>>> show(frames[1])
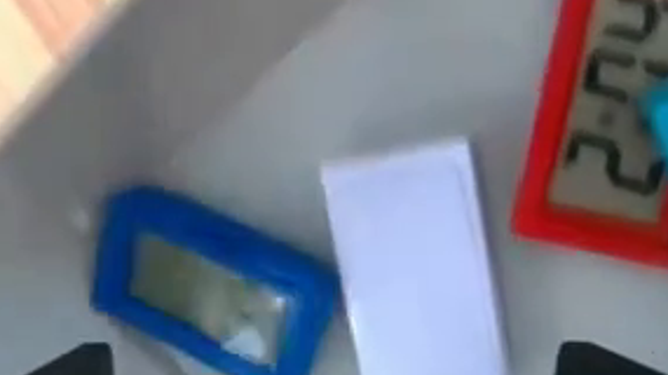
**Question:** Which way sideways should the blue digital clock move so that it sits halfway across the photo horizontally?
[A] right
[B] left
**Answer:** [A] right

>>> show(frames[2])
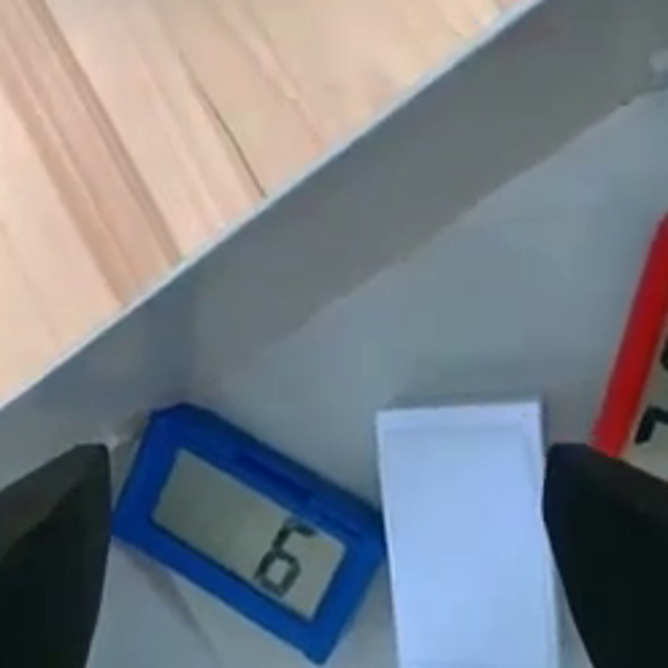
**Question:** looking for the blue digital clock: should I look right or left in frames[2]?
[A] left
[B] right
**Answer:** [A] left

